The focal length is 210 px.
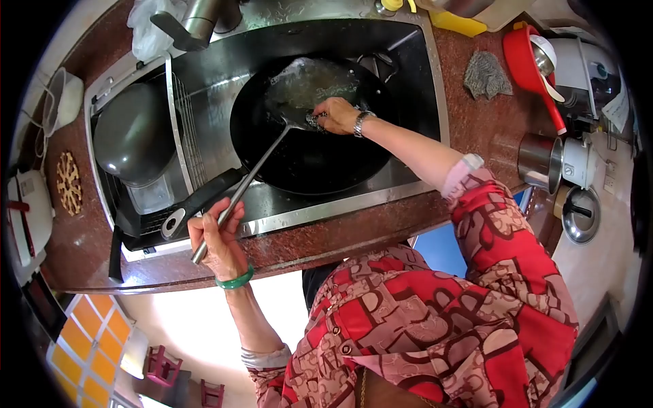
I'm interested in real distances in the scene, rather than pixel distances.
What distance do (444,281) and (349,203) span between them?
0.678ft

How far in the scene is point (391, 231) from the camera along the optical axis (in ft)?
1.266

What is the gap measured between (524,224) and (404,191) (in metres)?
0.230

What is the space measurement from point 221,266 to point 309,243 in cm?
16.1

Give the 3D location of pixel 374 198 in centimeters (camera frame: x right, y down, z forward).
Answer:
(7.9, -1.0, 35.1)

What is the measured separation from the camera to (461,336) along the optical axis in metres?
0.112

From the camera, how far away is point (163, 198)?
0.297m

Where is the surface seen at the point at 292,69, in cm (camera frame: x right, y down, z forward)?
(-7.9, -30.2, 39.7)

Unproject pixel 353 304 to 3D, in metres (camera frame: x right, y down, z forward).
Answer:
(0.031, 0.122, 0.233)

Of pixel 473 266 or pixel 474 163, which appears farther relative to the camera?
pixel 474 163

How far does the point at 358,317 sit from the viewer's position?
209 millimetres

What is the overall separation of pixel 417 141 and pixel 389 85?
188mm

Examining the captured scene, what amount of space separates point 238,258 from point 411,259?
0.337m

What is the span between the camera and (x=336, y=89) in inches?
17.00

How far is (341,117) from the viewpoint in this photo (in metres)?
0.336

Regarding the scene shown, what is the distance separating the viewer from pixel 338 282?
0.375 metres

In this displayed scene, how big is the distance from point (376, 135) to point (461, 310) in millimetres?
272

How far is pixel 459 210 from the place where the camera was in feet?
0.764

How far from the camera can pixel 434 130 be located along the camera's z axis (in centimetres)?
34.6
